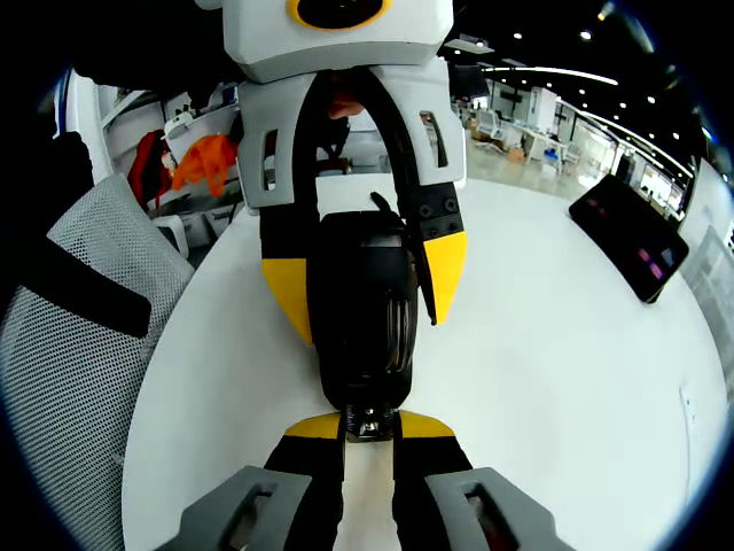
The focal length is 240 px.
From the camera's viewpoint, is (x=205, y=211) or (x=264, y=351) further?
(x=205, y=211)

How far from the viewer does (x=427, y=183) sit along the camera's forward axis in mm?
93

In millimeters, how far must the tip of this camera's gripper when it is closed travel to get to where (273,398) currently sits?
67

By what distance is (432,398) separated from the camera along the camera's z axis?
0.448 feet

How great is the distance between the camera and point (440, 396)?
13.7cm

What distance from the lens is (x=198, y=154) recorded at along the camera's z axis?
27.96 inches

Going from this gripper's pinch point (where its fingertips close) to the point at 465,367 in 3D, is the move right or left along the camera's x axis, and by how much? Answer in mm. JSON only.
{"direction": "right", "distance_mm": 61}

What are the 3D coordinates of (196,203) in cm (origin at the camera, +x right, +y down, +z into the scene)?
(-108.1, -55.6, 117.7)

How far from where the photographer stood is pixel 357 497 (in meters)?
0.097

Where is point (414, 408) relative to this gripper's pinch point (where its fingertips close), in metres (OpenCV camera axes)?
(0.024, 0.008, 0.008)

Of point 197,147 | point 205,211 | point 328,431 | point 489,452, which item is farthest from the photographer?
point 205,211

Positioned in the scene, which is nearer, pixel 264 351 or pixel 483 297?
pixel 264 351

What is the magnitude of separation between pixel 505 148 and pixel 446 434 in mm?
4546

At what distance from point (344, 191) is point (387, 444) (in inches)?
13.70

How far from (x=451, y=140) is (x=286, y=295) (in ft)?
0.332

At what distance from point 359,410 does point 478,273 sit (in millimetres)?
162

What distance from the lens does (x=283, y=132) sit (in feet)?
0.270

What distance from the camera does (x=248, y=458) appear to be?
0.355 ft

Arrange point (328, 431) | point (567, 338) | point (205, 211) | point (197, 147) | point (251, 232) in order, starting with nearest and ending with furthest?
point (328, 431), point (567, 338), point (251, 232), point (197, 147), point (205, 211)

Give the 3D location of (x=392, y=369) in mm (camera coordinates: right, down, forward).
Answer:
(10, 33, 99)

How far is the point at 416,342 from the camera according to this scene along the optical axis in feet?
0.542

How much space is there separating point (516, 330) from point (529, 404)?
0.062 m

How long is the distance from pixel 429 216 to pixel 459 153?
0.032 meters

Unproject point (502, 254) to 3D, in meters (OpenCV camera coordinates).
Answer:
(0.142, -0.040, 0.227)

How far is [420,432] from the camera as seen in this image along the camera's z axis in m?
0.081

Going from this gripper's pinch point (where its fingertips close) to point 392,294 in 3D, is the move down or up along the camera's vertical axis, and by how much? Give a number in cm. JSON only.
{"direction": "up", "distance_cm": 6.1}

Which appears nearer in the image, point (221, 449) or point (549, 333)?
point (221, 449)
